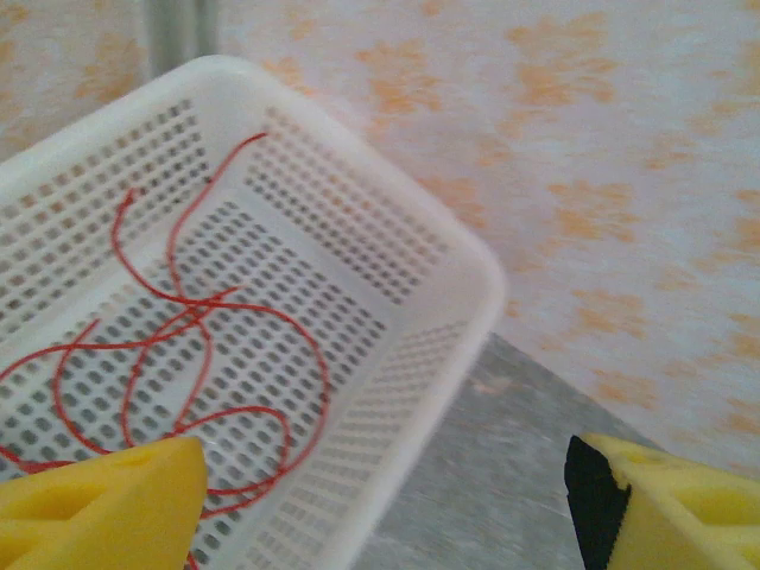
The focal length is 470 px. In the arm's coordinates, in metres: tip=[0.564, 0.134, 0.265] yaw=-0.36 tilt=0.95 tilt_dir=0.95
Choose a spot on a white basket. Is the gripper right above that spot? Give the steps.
White basket: pixel (328, 236)
Where the gripper would land: (256, 496)
Gap right in the picture ≈ 0.035 m
Gap up in the picture ≈ 0.191 m
Picture right, in the arm's axes = (cos(yaw), sin(yaw)) = (cos(-0.36), sin(-0.36)) = (0.936, -0.352)
Picture up, in the arm's axes = (-sin(yaw), cos(yaw)) = (0.352, 0.936)
Move = gap right × picture right + gap up × picture up = 0.035 × (0.936, -0.352) + 0.191 × (0.352, 0.936) = (0.100, 0.166) m
Target = tip + move = (0.564, 0.134) + (0.100, 0.166) = (0.664, 0.300) m
Distance to move = √(0.100² + 0.166²) = 0.194 m
Lined up (within 0.02 m)? 0.194 ≥ 0.02, so no
